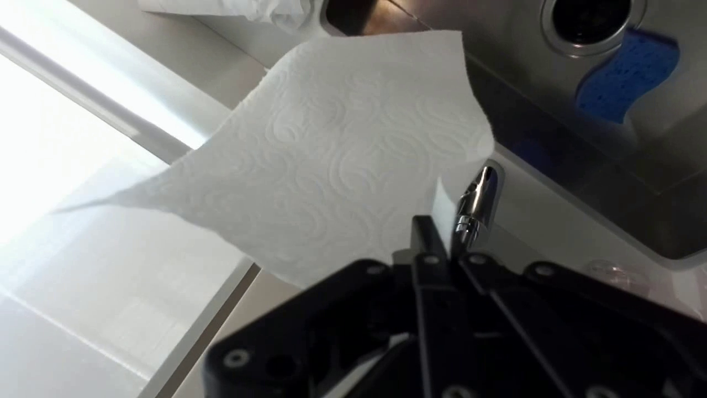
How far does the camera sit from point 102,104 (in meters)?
0.681

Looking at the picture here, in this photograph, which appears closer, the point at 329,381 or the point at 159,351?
the point at 329,381

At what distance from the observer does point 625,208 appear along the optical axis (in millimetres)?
624

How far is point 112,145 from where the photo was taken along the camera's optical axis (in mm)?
740

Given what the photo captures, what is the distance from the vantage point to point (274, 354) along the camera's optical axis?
8.7 cm

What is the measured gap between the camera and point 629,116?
61.1 centimetres

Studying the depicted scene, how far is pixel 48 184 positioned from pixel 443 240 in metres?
0.764

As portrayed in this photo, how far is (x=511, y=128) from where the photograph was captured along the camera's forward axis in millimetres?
641

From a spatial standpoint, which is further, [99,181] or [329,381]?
[99,181]

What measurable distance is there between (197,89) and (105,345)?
407mm

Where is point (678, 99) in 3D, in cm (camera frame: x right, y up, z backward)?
(45.1, 14.1, -56.9)

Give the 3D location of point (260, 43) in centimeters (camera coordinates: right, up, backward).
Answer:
(-13.4, 21.9, -56.6)

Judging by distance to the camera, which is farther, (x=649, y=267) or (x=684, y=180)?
(x=684, y=180)

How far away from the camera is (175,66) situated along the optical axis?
0.543 meters

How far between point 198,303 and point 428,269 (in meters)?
0.630

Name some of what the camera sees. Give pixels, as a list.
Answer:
- thin white embossed paper-towel sheet (353,149)

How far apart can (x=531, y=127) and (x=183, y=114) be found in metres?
0.542

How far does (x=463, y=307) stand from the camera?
0.315 feet
